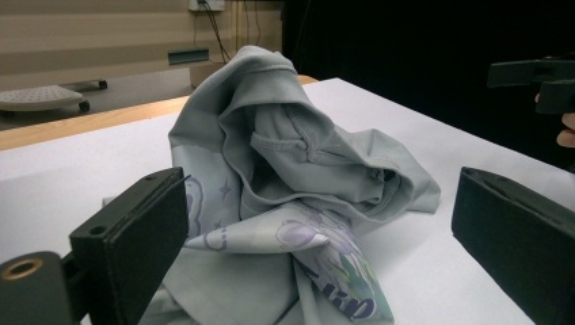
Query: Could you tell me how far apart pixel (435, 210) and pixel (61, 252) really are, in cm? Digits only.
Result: 33.8
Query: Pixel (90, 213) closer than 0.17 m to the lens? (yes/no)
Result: no
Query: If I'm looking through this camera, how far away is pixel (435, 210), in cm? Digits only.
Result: 30.3
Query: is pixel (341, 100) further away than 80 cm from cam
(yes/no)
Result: no
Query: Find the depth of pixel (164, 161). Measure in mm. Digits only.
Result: 332
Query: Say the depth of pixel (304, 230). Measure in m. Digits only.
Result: 0.173
